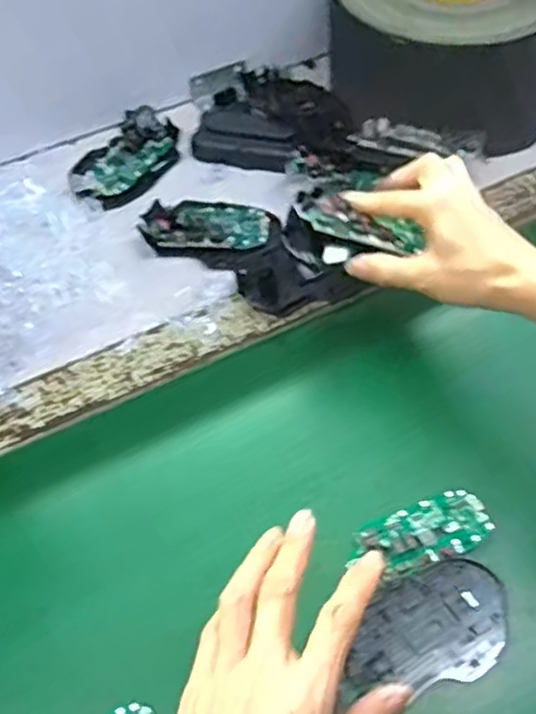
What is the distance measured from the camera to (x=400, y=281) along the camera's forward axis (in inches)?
17.73

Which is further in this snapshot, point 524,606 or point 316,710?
point 524,606

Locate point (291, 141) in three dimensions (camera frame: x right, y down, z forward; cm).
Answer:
(2.4, -17.8, 61.5)

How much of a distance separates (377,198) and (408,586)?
26.0cm

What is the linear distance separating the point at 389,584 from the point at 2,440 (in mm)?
288

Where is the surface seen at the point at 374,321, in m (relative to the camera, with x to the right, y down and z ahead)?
(0.084, -0.025, 0.526)

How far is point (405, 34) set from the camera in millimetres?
576

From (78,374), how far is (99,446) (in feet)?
0.193

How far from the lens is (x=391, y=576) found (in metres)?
0.400

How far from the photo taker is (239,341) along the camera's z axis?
20.75 inches

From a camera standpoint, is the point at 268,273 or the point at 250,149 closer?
the point at 268,273

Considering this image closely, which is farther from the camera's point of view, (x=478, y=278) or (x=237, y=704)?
(x=478, y=278)

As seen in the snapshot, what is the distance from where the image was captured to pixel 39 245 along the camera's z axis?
1.934 ft

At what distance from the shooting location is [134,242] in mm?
582

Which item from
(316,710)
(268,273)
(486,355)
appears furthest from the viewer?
(268,273)

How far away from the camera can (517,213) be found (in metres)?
0.589

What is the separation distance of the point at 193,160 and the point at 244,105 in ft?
0.274

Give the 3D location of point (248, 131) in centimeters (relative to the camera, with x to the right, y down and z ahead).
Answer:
(-1.4, -19.1, 63.3)

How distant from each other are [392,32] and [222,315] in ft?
0.866

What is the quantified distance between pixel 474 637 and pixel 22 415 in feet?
1.144

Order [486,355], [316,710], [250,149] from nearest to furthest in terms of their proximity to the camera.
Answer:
[316,710] < [486,355] < [250,149]

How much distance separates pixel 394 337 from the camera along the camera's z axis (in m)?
0.521

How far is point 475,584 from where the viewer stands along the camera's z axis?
15.64 inches
